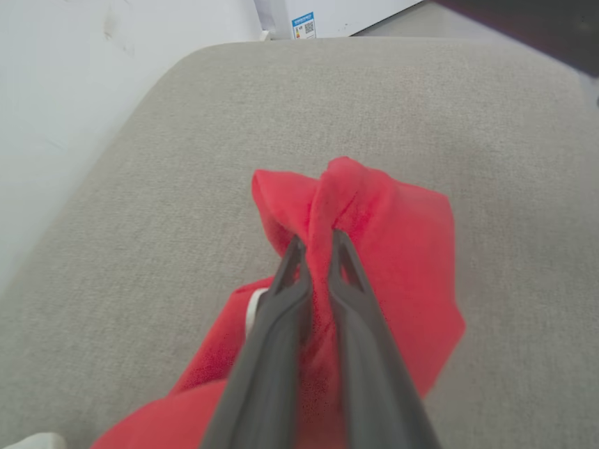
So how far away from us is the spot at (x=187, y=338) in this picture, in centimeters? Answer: Approximately 22.8 cm
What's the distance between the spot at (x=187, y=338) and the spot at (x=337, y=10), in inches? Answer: Approximately 39.8 in
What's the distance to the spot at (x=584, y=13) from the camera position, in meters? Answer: Approximately 0.060 m
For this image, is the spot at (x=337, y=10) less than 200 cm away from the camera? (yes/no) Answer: Yes
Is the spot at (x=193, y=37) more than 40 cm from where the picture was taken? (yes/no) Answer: Yes
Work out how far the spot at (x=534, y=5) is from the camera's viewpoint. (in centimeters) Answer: Approximately 6.2 cm
